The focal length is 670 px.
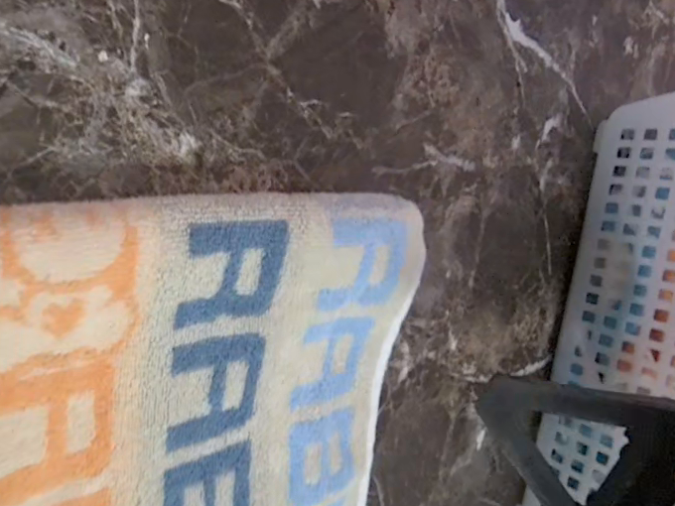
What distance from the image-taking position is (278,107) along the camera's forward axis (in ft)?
0.80

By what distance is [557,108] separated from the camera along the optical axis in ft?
1.35

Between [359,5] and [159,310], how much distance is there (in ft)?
0.46

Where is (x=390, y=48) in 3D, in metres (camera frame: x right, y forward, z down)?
(0.019, 0.287, -0.080)

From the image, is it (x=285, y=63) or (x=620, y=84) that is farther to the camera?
(x=620, y=84)

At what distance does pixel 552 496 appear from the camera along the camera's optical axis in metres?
0.26

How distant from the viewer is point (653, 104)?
0.43 metres

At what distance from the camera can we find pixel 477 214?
0.37 metres

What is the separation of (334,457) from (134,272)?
138 mm

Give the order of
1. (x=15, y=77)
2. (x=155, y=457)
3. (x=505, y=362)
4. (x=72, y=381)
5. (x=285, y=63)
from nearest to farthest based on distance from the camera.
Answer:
(x=15, y=77) < (x=72, y=381) < (x=155, y=457) < (x=285, y=63) < (x=505, y=362)

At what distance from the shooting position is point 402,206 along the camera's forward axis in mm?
278

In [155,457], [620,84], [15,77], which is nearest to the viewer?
[15,77]

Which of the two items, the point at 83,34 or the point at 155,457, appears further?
the point at 155,457

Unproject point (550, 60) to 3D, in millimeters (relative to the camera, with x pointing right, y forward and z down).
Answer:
(111, 395, -99)

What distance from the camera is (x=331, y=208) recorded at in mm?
249

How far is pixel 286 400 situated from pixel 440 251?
11.9 cm

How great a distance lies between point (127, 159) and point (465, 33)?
189mm

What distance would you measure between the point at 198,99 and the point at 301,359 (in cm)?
10.3

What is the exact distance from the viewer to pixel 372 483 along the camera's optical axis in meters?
0.34

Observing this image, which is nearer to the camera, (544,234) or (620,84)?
(544,234)

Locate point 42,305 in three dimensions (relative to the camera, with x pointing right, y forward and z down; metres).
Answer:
(-0.082, 0.172, 0.013)

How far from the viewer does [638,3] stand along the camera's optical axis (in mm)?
474

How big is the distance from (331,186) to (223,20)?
0.264 ft
